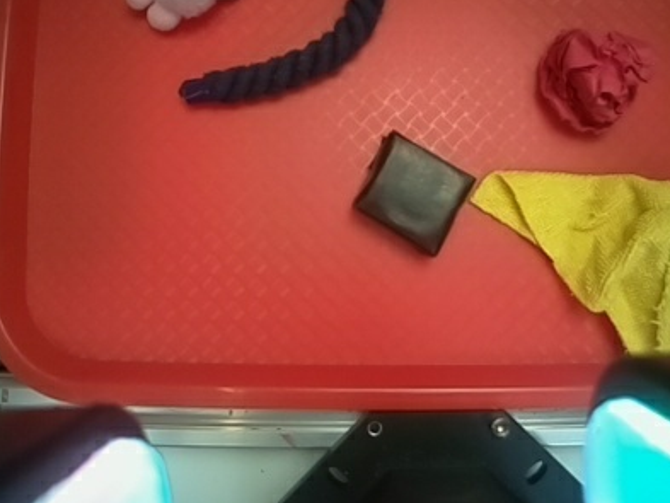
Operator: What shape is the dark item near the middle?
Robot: Roughly square, like a small cushion
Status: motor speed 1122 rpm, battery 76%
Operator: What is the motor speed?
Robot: The motor speed is 1122 rpm.
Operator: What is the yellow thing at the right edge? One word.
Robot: Cloth
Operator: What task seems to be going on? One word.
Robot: Picking
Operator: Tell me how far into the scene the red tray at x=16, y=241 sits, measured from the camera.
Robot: 27.2 centimeters
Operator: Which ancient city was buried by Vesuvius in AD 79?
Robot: Pompeii was buried by the eruption of Vesuvius in AD 79.
